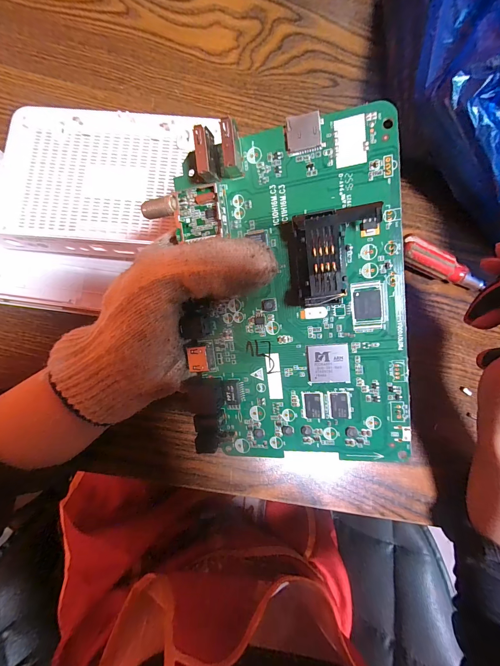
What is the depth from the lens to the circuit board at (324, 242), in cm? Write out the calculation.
Edges: (280, 126), (280, 458)
Real span across the line of sight ≈ 16.1 cm
Span in pixels = 458 − 126 = 332 px
Focal length ≈ 280 px
Distance = focal length × real span ÷ span in pixels = 280 × 16.1 ÷ 332 = 13.6 cm
